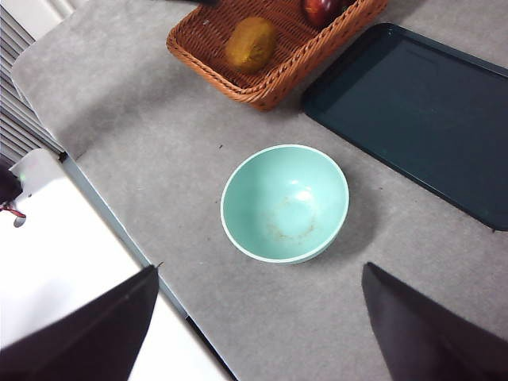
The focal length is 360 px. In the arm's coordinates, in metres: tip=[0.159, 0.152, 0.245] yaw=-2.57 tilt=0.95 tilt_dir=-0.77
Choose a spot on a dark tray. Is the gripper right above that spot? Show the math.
Dark tray: pixel (421, 103)
Going straight down, the gripper lands at: (337, 355)
Offset right in the picture ~ 0.118 m
Offset up in the picture ~ 0.248 m
Picture right, in the arm's axes = (cos(yaw), sin(yaw)) = (cos(-2.57), sin(-2.57)) = (-0.841, -0.541)
Picture up, in the arm's axes = (-sin(yaw), cos(yaw)) = (0.541, -0.841)
Move = offset right * picture right + offset up * picture up = 0.118 * (-0.841, -0.541) + 0.248 * (0.541, -0.841) = (0.035, -0.272) m
Goal = tip + move = (0.159, 0.152) + (0.035, -0.272) = (0.194, -0.120) m
Distance to move = sqrt(0.035**2 + (-0.272)**2) = 0.274 m
Lined up (within 0.02 m)? 0.274 >= 0.02, so no
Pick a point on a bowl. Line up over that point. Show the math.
Bowl: pixel (284, 202)
Going straight down, the gripper lands at: (337, 355)
Offset right in the picture ~ -0.039 m
Offset up in the picture ~ 0.150 m
Picture right, in the arm's axes = (cos(yaw), sin(yaw)) = (cos(-2.57), sin(-2.57)) = (-0.841, -0.541)
Picture up, in the arm's axes = (-sin(yaw), cos(yaw)) = (0.541, -0.841)
Move = offset right * picture right + offset up * picture up = -0.039 * (-0.841, -0.541) + 0.150 * (0.541, -0.841) = (0.114, -0.105) m
Goal = tip + move = (0.159, 0.152) + (0.114, -0.105) = (0.273, 0.047) m
Distance to move = sqrt(0.114**2 + (-0.105)**2) = 0.155 m
Lined up to begin with (within 0.02 m)? 0.155 >= 0.02, so no
